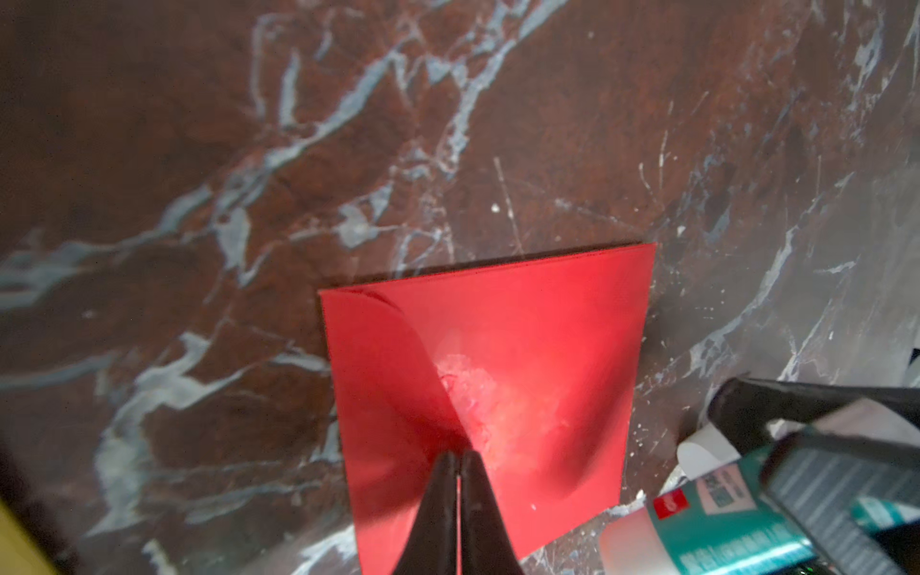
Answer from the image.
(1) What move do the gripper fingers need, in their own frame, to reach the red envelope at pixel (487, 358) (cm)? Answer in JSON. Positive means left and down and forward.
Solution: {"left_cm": -1, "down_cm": -3, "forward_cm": 1}
